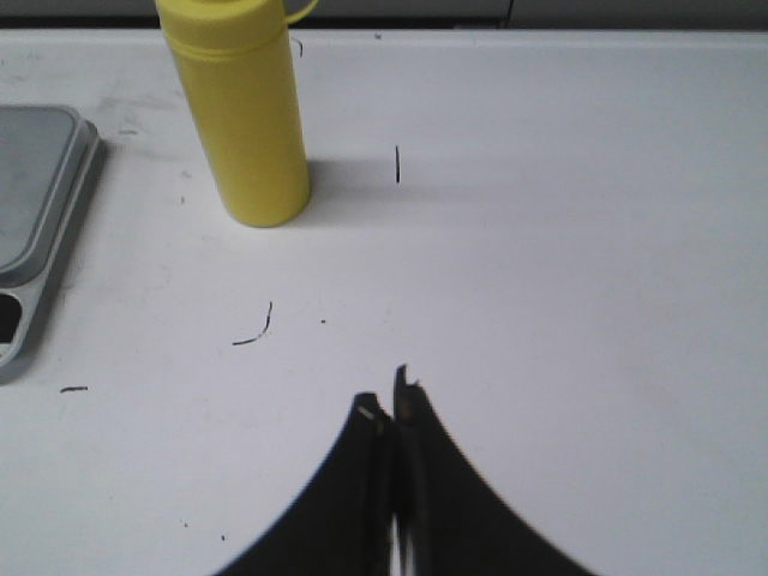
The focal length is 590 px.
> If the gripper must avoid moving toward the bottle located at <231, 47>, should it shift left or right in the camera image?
right
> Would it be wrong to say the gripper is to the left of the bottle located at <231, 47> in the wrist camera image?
yes
